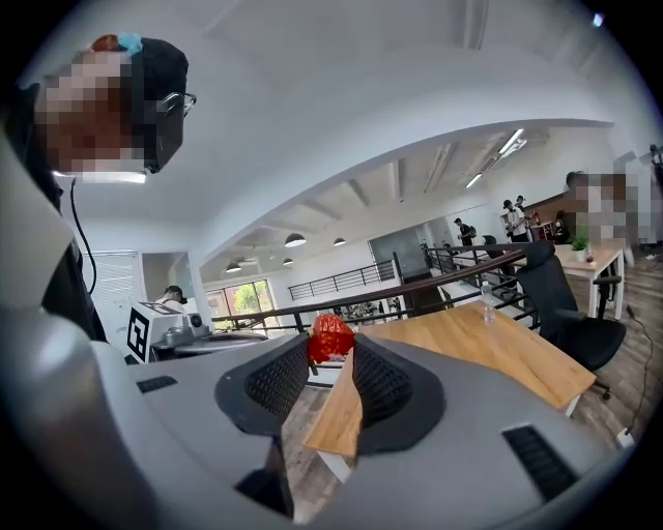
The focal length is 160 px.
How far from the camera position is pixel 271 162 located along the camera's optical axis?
1.593 meters

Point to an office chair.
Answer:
(565, 300)

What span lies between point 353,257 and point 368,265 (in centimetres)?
71.2

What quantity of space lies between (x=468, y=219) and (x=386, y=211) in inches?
125.56

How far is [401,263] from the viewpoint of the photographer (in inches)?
238.47

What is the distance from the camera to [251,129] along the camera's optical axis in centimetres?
168.4

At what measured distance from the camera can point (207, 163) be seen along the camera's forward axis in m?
1.831

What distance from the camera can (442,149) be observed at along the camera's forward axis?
9.255 feet

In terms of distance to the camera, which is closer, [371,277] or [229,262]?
[229,262]

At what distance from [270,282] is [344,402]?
7445 millimetres

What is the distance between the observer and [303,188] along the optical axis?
139.6 cm

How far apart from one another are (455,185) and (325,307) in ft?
21.691

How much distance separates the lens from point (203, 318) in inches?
86.10

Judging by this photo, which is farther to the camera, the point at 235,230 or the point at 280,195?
the point at 235,230

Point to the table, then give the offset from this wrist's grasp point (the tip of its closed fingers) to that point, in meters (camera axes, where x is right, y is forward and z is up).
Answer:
(466, 347), offset (0.643, 0.434, -0.353)

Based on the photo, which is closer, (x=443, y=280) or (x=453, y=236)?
(x=443, y=280)

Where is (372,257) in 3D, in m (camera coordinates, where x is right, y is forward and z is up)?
(1.700, 6.306, 0.152)

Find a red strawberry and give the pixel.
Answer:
(329,337)

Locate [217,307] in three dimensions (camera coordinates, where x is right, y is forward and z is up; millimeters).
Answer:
(-4354, 5074, -1802)

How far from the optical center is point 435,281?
3.519ft
